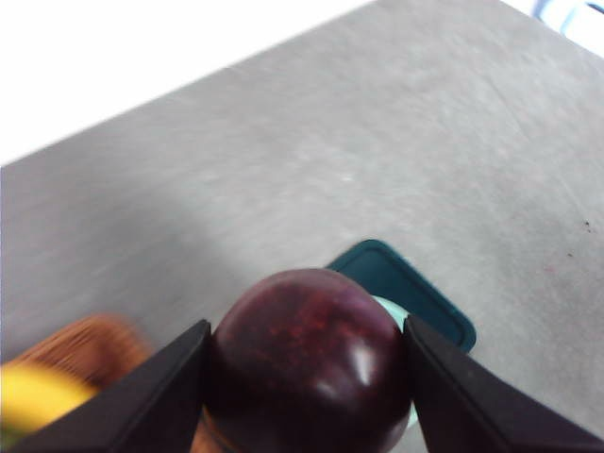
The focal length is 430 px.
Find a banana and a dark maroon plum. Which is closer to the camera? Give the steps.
Banana: pixel (41, 394), depth ≈ 32.5 cm
Dark maroon plum: pixel (309, 354), depth ≈ 9.9 cm
Comparison: 9.9 < 32.5
Closer: dark maroon plum
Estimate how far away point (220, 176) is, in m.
0.552
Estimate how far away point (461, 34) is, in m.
0.775
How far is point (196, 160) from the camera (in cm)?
56.2
